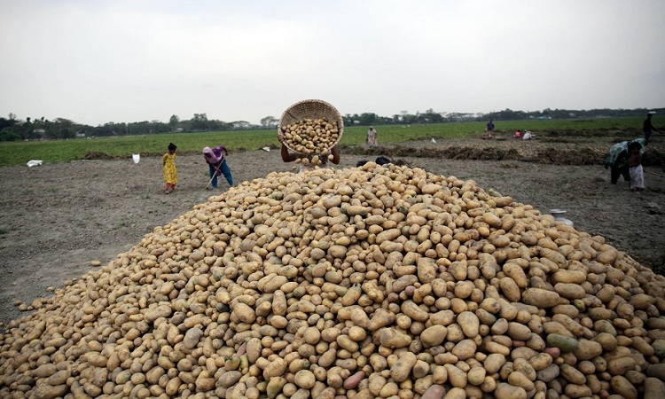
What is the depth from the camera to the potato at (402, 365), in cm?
244.9
